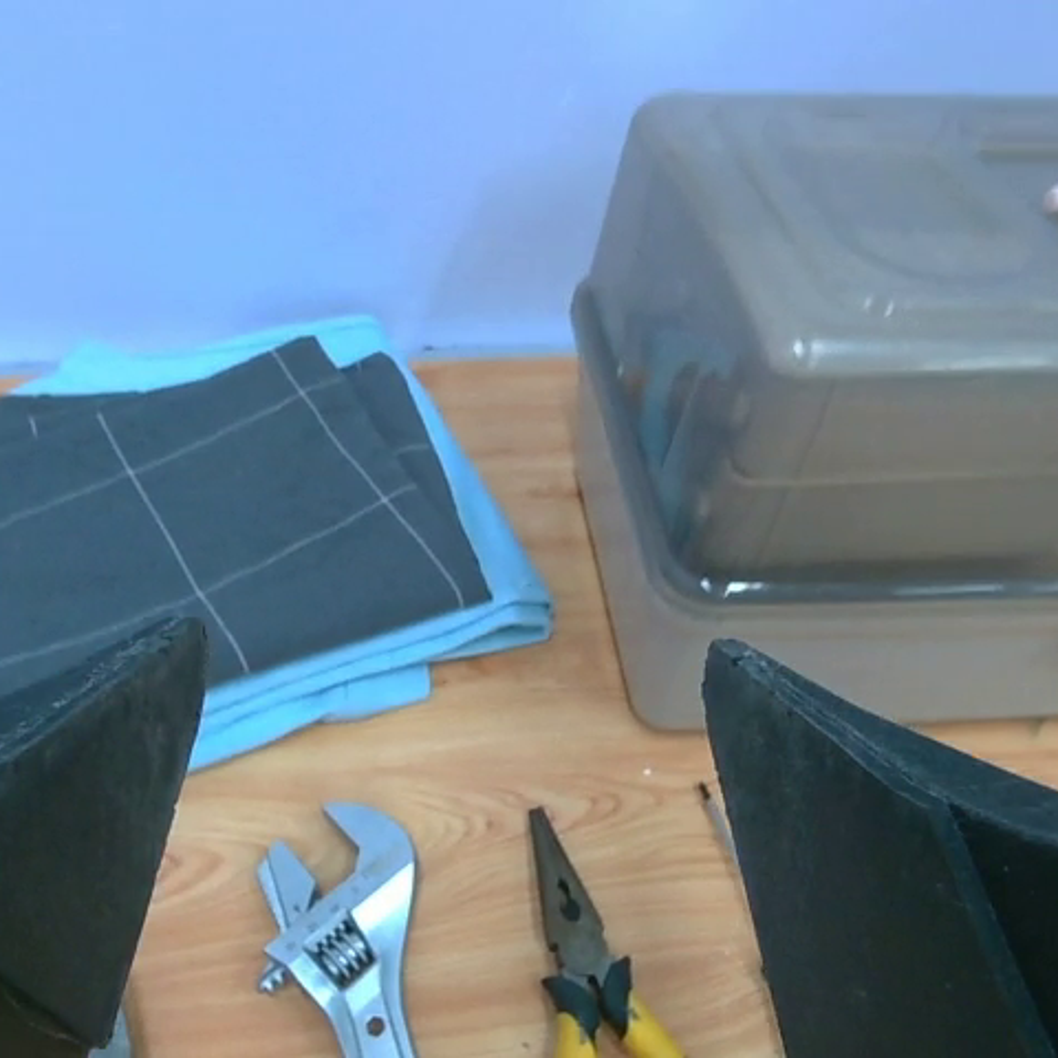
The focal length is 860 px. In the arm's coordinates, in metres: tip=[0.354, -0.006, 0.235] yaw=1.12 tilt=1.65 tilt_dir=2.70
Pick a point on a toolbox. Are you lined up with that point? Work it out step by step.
Toolbox: pixel (862, 417)
Where the gripper would land if lowered straight down: (450, 1027)
Offset right in the picture: about 0.120 m
Offset up in the picture: about 0.117 m
Picture right, in the arm's axes = (cos(yaw), sin(yaw)) = (cos(1.12), sin(1.12)) = (0.436, 0.900)
Picture up, in the arm's axes = (-sin(yaw), cos(yaw)) = (-0.900, 0.436)
Move = offset right * picture right + offset up * picture up = 0.120 * (0.436, 0.900) + 0.117 * (-0.900, 0.436) = (-0.053, 0.159) m
New position = tip + move = (0.354, -0.006) + (-0.053, 0.159) = (0.301, 0.153) m
Distance to move = sqrt((-0.053)^2 + 0.159^2) = 0.168 m
Lined up (within 0.02 m)? 0.168 >= 0.02, so no
